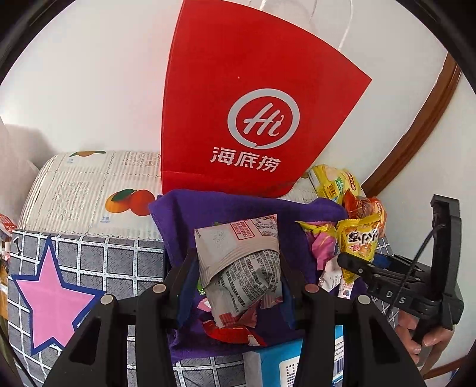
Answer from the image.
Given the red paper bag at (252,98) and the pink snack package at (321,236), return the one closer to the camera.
red paper bag
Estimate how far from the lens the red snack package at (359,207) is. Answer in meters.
0.330
